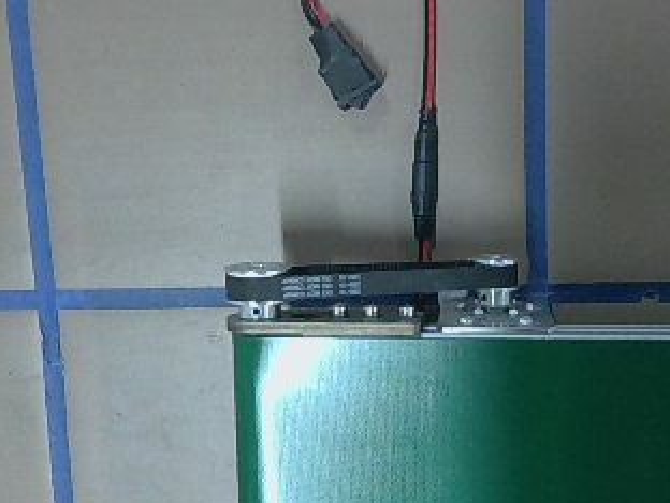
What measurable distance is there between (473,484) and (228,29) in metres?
0.234

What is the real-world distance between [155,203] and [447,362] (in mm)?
169

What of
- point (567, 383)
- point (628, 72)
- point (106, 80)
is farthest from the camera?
point (106, 80)

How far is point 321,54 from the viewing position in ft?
1.498

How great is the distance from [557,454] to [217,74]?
0.232m

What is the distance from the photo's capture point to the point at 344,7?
0.461 meters

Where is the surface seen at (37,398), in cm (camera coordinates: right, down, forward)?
(-14.6, 7.3, 51.0)

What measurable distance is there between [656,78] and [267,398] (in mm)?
226

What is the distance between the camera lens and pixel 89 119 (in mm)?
485

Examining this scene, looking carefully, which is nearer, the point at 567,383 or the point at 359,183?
the point at 567,383

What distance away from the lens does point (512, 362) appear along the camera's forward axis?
400 mm

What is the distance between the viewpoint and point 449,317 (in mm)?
416

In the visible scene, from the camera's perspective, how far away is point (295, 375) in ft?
1.355

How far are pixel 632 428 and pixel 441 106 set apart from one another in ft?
0.558

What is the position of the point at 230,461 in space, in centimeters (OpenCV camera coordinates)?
(-5.1, 10.4, 50.0)

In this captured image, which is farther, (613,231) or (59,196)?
(59,196)

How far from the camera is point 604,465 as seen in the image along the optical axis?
40.0 cm

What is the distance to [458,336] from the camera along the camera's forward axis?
1.317 feet

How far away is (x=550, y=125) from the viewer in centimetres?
45.5

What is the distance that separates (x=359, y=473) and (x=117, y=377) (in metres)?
0.149

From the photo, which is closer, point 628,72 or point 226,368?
point 628,72

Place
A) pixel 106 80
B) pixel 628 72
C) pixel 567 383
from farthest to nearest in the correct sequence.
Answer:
pixel 106 80 → pixel 628 72 → pixel 567 383

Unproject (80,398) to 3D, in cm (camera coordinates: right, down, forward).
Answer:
(-12.5, 7.3, 50.6)
